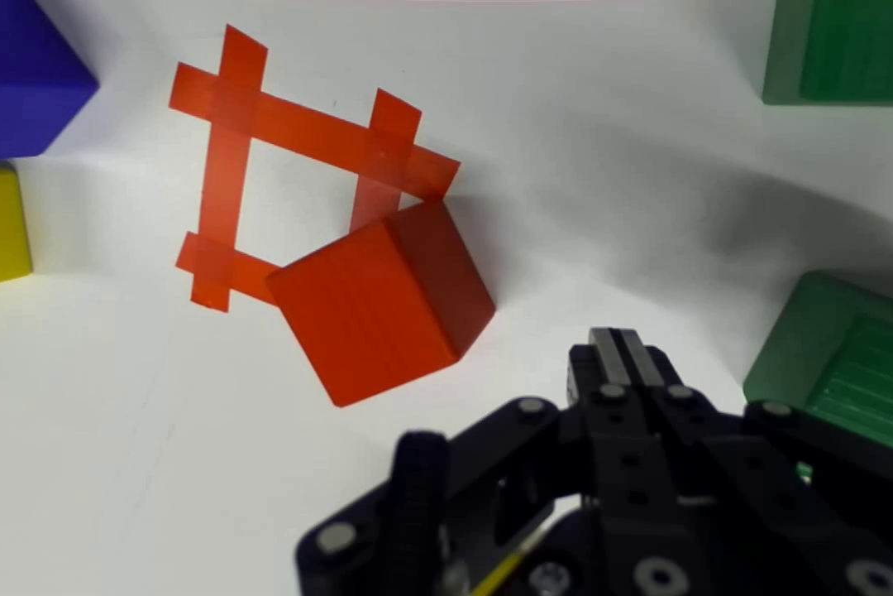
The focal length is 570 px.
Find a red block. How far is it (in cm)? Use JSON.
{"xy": [384, 303], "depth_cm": 17.2}
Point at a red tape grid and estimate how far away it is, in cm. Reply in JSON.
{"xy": [396, 166], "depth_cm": 21.1}
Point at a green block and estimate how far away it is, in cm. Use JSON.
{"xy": [866, 361], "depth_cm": 14.6}
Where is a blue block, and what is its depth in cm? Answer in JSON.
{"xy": [39, 84], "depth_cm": 20.7}
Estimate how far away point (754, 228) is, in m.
0.190
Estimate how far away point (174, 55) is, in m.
0.219
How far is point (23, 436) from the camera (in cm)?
30.0
